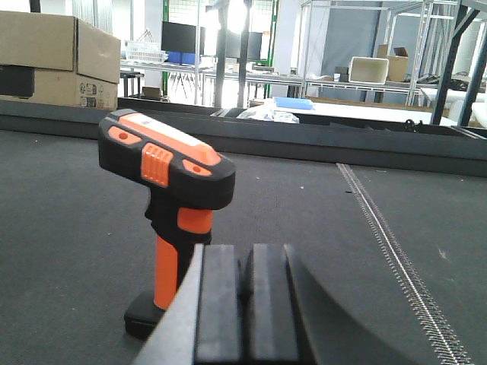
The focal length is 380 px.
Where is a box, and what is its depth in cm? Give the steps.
Position in the image: (71, 55)
Edge pixels: (55, 104), (62, 15)
Size in pixels = sqrt((62 - 55)^2 + (104 - 15)^2) = 89 px
Real size: about 21.8 cm
Distance from the camera = focal length * real size / size in pixels = 380 * 21.8 / 89 = 93.1 cm
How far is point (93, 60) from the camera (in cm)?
104.4
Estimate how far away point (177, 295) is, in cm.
9.5
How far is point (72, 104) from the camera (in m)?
0.981
